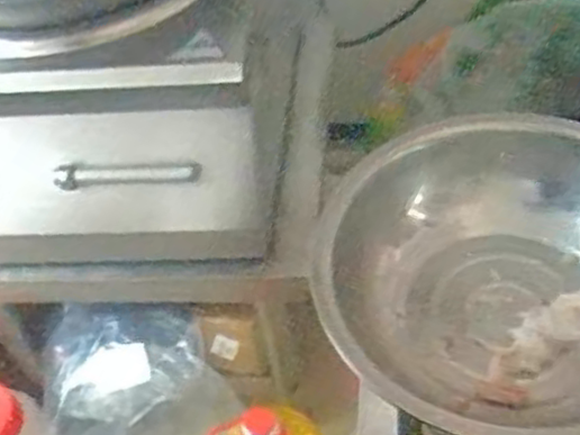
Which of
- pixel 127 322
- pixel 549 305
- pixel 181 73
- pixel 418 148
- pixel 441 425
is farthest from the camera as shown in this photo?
pixel 127 322

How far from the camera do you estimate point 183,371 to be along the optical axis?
4.020 ft

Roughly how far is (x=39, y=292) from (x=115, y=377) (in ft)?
0.747

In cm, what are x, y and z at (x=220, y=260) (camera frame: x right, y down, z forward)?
(-8.7, 5.4, 97.7)

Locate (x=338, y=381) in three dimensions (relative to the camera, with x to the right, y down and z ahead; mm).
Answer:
(79, 267, 1244)

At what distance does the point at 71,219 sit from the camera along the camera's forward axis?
961mm

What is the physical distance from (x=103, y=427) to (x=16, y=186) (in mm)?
492

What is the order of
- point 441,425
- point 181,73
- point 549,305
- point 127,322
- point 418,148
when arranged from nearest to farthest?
point 441,425, point 549,305, point 418,148, point 181,73, point 127,322

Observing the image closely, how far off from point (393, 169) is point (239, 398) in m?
0.816

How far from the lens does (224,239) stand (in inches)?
37.04

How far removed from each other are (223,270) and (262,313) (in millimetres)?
229

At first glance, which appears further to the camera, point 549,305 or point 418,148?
point 418,148

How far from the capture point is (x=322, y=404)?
1276mm

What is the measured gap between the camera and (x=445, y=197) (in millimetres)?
604

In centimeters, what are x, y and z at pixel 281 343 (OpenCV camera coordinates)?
(-1.3, 20.2, 123.5)

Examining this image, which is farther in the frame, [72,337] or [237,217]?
[72,337]

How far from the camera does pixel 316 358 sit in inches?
48.25

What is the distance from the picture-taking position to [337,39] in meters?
1.653

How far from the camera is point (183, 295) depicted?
3.445ft

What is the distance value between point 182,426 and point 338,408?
0.263m

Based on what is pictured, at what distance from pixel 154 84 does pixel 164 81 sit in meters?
0.015

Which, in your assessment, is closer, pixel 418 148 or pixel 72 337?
pixel 418 148

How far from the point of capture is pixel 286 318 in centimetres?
119.4
